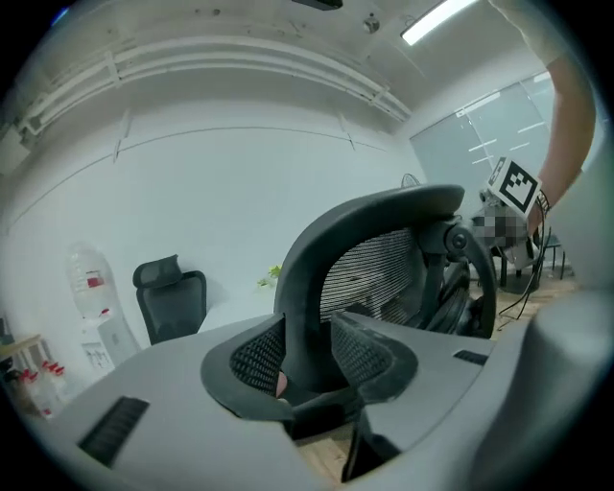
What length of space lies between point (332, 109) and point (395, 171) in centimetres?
160.6

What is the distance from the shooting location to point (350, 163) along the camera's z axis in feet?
5.95

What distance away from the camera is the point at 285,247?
124.5 centimetres

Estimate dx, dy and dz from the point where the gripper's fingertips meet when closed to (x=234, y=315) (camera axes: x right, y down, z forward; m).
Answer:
(-0.420, 0.351, 0.610)

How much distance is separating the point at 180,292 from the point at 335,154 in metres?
2.14

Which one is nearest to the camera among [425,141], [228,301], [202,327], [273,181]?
[202,327]

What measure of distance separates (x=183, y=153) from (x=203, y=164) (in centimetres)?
24.6

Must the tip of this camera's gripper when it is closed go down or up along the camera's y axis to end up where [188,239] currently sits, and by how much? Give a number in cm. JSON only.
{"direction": "up", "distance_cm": 8.3}

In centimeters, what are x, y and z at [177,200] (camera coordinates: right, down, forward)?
(-103.4, -33.8, 90.9)

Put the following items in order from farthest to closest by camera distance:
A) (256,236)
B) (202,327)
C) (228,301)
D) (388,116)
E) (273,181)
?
(388,116) → (273,181) → (256,236) → (228,301) → (202,327)

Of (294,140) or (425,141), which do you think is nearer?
(294,140)

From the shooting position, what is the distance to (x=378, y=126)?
2550 millimetres

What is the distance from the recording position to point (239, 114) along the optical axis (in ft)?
4.04

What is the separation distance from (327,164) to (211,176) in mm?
1262

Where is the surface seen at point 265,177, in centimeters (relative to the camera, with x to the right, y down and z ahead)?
(-39.6, -60.7, 125.6)

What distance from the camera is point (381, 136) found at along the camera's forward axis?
97.31 inches

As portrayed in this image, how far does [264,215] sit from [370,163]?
6.221 ft

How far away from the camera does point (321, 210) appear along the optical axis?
146.9cm

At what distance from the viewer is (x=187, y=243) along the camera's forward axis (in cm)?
91.5

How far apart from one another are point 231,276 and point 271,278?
12.21 inches

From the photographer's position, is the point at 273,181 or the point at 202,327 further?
the point at 273,181

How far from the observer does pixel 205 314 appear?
0.81 meters

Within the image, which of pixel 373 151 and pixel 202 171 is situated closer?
pixel 202 171

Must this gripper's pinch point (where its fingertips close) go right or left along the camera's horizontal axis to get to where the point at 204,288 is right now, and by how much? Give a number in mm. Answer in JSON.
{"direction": "left", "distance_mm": 700}

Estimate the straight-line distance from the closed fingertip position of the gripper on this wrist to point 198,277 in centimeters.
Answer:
105.3

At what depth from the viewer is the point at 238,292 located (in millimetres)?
1019

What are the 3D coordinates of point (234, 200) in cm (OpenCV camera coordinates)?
(-61.0, -35.3, 111.2)
